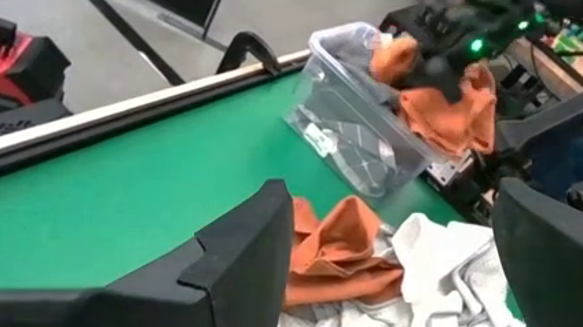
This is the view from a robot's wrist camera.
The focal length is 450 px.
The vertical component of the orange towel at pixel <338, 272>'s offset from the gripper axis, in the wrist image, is 238mm down.
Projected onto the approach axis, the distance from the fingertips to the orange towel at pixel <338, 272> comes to 275mm.
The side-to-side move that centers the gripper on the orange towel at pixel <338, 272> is 23mm left.
